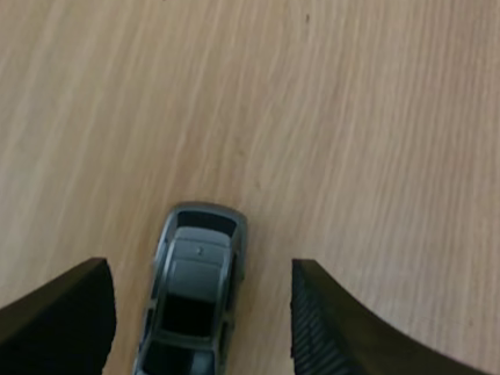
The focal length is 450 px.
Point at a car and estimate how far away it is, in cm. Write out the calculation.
Pixel: (200, 254)
Edges: (146, 309), (233, 325)
Apparent size = √((233 - 146)² + (325 - 309)²) = 88 px
Actual size ≈ 2.5 cm
Depth = focal length × actual size / apparent size = 450 × 2.5 / 88 = 12.8 cm
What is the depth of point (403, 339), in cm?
8.0
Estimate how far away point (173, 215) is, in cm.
13.6
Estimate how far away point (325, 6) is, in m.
0.169
